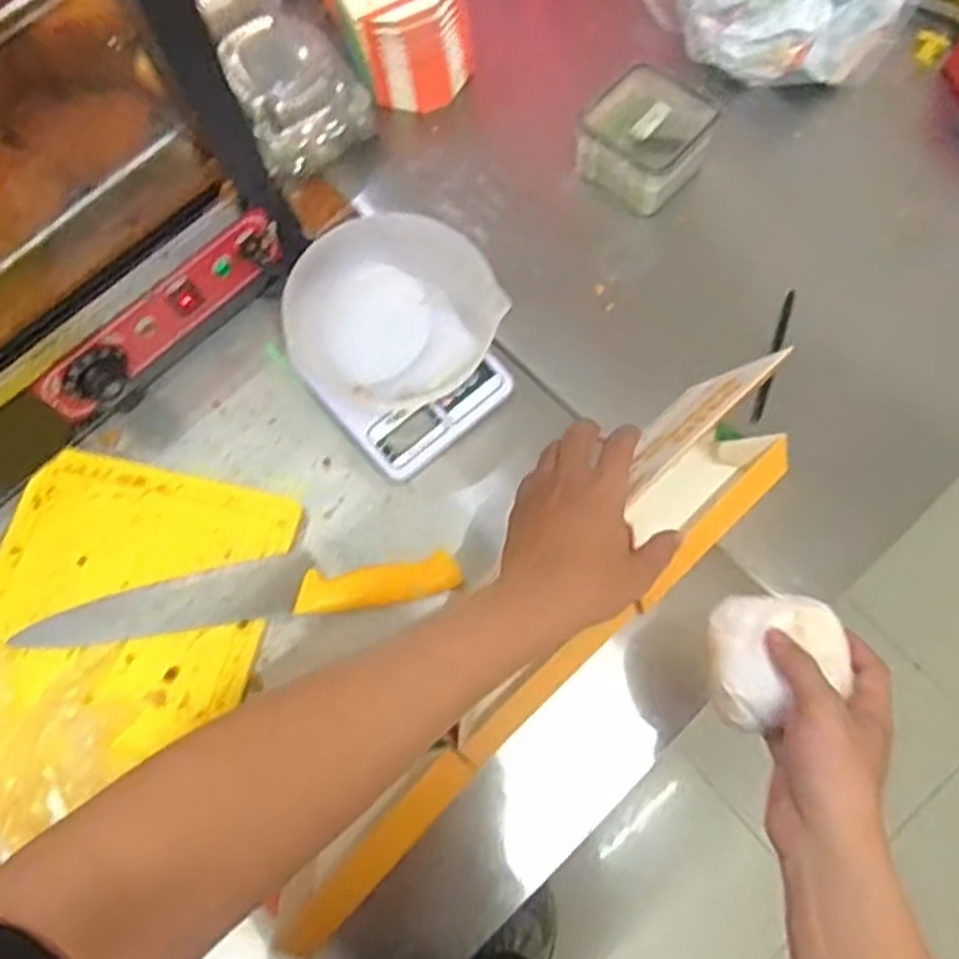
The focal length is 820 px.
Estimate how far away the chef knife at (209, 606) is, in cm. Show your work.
Opposite edges: (11, 638), (464, 578)
Real size across the line of sight ≈ 37.7 cm
Apparent size = sqrt((464 - 11)^2 + (638 - 578)^2) = 457 px
Distance = focal length * real size / apparent size = 820 * 37.7 / 457 = 67.6 cm
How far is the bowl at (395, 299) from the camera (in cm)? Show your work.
Opposite edges: (280, 308), (510, 308)
Real size across the line of sight ≈ 19.9 cm
Apparent size = 510 - 280 = 230 px
Distance = focal length * real size / apparent size = 820 * 19.9 / 230 = 70.9 cm
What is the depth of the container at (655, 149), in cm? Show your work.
Opposite edges: (680, 82), (604, 191)
Real size across the line of sight ≈ 12.5 cm
Apparent size = sqrt((680 - 604)^2 + (191 - 82)^2) = 133 px
Distance = focal length * real size / apparent size = 820 * 12.5 / 133 = 77.1 cm
